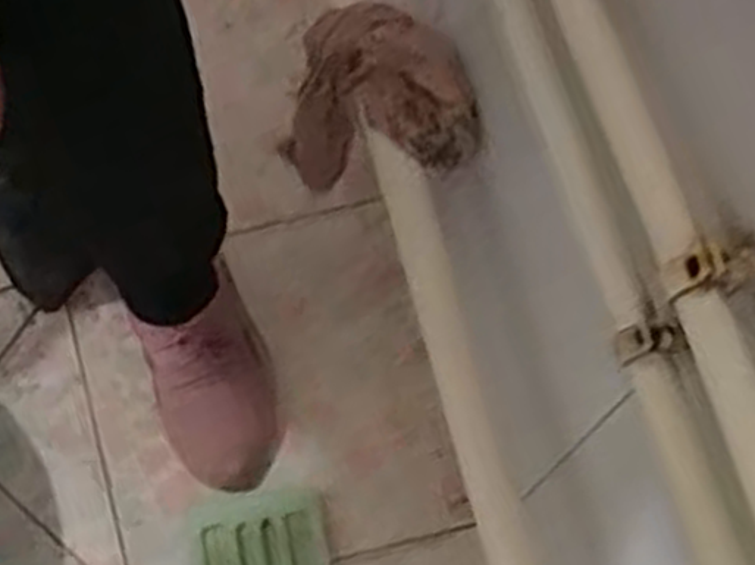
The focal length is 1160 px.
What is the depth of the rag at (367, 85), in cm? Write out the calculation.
Edges: (279, 143), (482, 143)
Actual span ≈ 13.7 cm
Apparent span = 482 - 279 = 203 px
Depth = focal length × actual span / apparent span = 1160 × 13.7 / 203 = 78.3 cm
